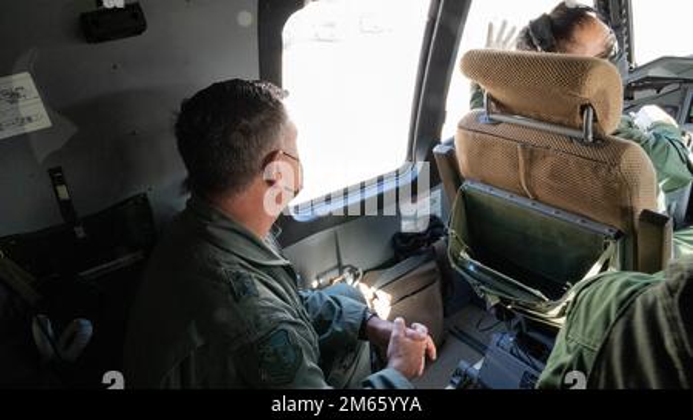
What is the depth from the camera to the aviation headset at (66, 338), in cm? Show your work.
Edge pixels: (31, 334), (93, 334)
Actual span parallel to the image plane ≈ 16.9 cm
Span in the image = 93 - 31 = 62 px
Focal length ≈ 510 px
Distance from the camera = focal length * actual span / span in the image = 510 * 16.9 / 62 = 139.0 cm
